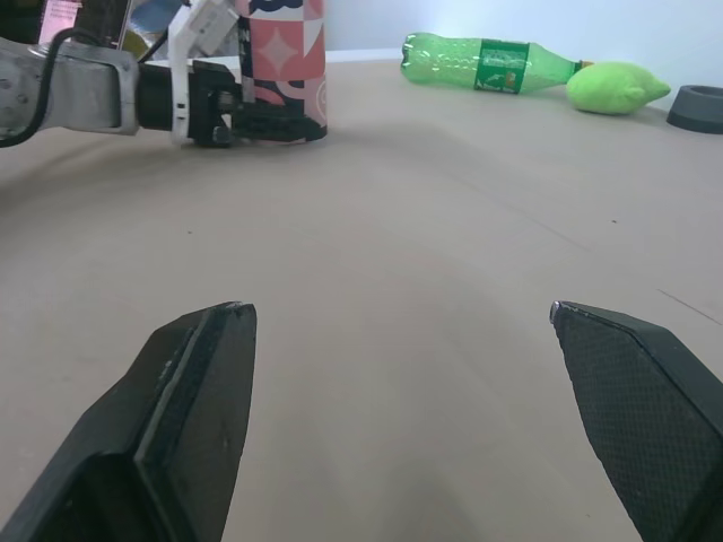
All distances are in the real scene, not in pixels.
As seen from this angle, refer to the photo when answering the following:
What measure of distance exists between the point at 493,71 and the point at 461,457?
0.52 metres

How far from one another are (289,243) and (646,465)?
0.657ft

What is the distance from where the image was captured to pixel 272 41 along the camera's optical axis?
330 millimetres

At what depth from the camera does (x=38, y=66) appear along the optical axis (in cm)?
28.6

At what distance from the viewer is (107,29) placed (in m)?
0.41

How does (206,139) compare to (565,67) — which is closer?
(206,139)

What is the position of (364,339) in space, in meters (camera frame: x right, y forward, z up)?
(0.000, 0.183, -0.027)

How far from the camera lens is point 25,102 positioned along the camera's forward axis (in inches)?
11.21

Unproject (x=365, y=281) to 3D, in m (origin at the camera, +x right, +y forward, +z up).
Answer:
(0.001, 0.218, -0.004)

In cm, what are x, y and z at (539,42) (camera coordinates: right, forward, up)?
(26.5, 66.4, 35.0)

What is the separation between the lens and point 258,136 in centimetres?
36.0

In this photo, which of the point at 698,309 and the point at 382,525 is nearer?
the point at 382,525

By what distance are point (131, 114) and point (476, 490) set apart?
33.6cm

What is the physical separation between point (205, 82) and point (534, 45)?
0.41m

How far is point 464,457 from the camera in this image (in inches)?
5.44

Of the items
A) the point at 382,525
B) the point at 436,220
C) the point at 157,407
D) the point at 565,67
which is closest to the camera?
the point at 157,407

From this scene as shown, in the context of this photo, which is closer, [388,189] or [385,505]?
[385,505]

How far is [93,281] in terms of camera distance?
0.678ft

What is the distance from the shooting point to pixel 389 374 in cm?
16.7

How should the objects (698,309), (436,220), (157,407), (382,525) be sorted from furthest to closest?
1. (436,220)
2. (698,309)
3. (382,525)
4. (157,407)

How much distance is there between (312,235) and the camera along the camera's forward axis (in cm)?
25.2

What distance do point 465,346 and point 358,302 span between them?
52mm

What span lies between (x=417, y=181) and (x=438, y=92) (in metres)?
0.30
